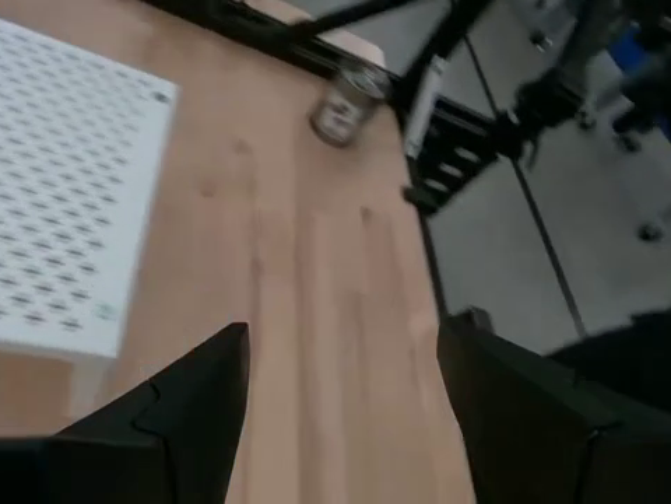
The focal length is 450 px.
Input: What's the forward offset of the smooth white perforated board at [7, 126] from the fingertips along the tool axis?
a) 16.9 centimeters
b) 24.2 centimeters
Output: a)
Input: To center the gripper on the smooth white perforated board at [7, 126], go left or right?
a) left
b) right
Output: a)
